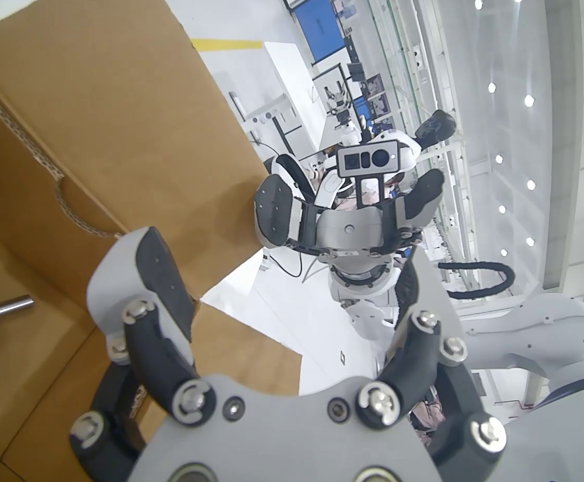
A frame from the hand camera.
1. Estimate how far from the lens the point at column 305, row 9 is. (in m)
4.73 m
2. Depth-wise, the point at column 246, row 74 or the point at column 249, row 239: which comes first?
the point at column 249, row 239
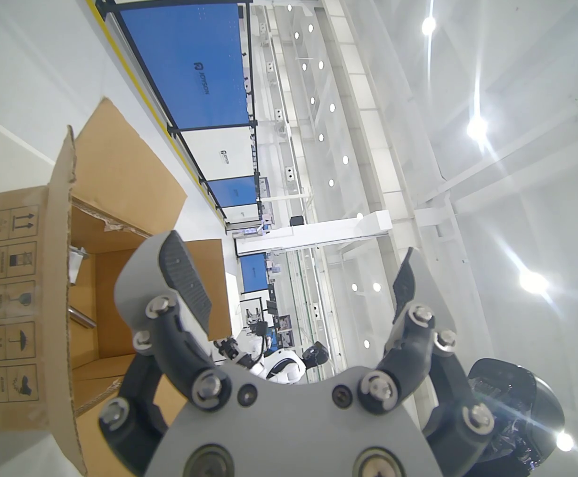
3. Estimate how far from the lens the point at column 308, row 258 is. (in m)
7.93 m
4. Depth-wise, the point at column 395, row 172 or the point at column 74, row 327: which comes first?
the point at column 74, row 327
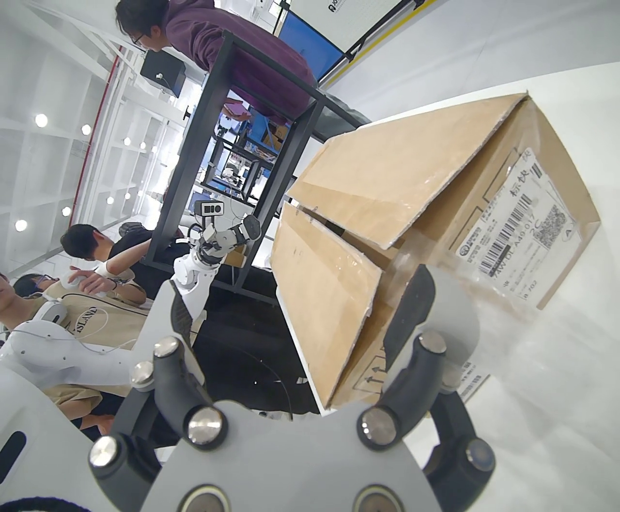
5. Estimate how far from the lens the point at column 268, row 90 is. (in m)
0.84 m
6. Depth-wise, the point at column 185, row 337 or the point at column 347, row 301: which comes first?
the point at column 185, row 337
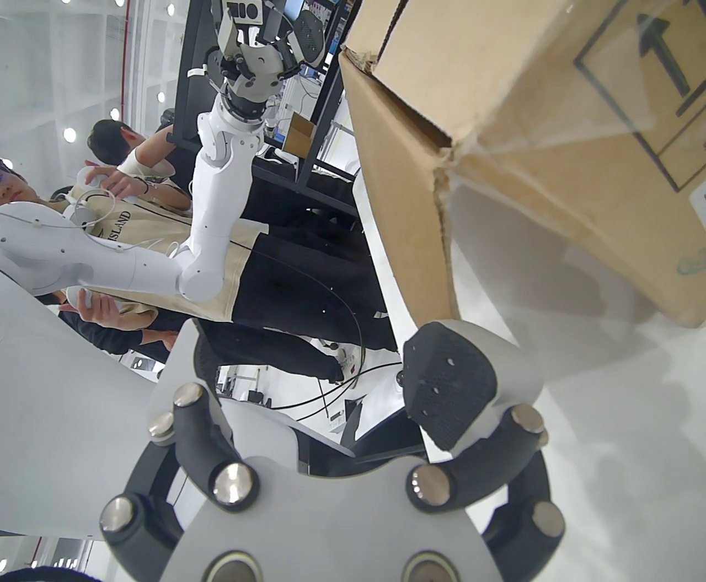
7. Estimate how far from the lens the point at column 473, row 381 is. (in m)
0.08 m
8. Depth-wise, the point at column 104, row 429 or the point at column 303, row 155: which comes first?
the point at column 104, row 429
